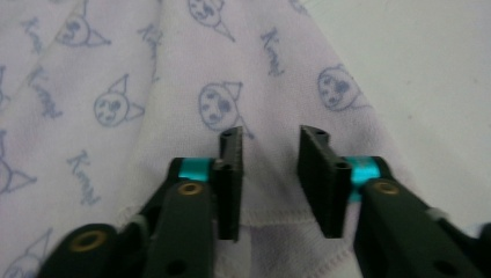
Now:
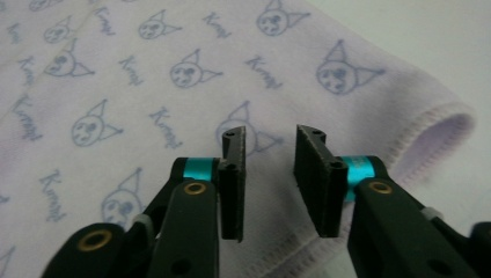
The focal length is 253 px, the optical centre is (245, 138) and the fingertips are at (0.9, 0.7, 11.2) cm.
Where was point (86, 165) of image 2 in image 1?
[114, 146]
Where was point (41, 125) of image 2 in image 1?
[60, 101]
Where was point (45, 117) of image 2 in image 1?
[64, 92]
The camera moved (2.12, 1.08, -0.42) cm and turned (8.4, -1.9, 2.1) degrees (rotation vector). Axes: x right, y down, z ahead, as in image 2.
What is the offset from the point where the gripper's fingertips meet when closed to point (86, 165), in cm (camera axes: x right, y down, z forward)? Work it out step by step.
Match in image 1: (114, 146)
Lens distortion: small
Without the rotation = (114, 146) rotated by (-8.4, 1.9, -2.1) degrees = (123, 188)
Disparity in x = 123 - 86 = 37 px
Pixels from centre = 123 - 245 = -122 px
Depth = (focal length * move right - pixels from centre * move ahead) / disparity = (253 * 2.12 - (-122) * (-0.42)) / 37 = (536.36 - 51.24) / 37 = 485.12 / 37 = 13.1 cm
Right of the camera = (x - centre x) * depth / focal length = (86 - 245) * 13.1 / 253 = -8.2 cm
Down from the camera = (y - centre y) * depth / focal length = (165 - 138) * 13.1 / 253 = 1.4 cm
From the fingertips = (right, down, depth) - fingertips = (-8.2, 1.4, 13.1) - (0.9, 0.7, 11.2) = (-9.1, 0.7, 1.9) cm
Between the fingers? no
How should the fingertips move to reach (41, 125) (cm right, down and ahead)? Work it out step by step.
Match in image 1: (60, 101)
Lens distortion: small
Without the rotation = (60, 101) rotated by (-8.4, 1.9, -2.1) degrees = (74, 145)
Disparity in x = 74 - 41 = 33 px
Pixels from centre = 74 - 245 = -171 px
Depth = (focal length * move right - pixels from centre * move ahead) / disparity = (253 * 2.12 - (-171) * (-0.42)) / 33 = (536.36 - 71.82) / 33 = 464.54 / 33 = 14.1 cm
Right of the camera = (x - centre x) * depth / focal length = (41 - 245) * 14.1 / 253 = -11.4 cm
Down from the camera = (y - centre y) * depth / focal length = (125 - 138) * 14.1 / 253 = -0.7 cm
From the fingertips = (right, down, depth) - fingertips = (-11.4, -0.7, 14.1) - (0.9, 0.7, 11.2) = (-12.3, -1.4, 2.9) cm
Between the fingers? no
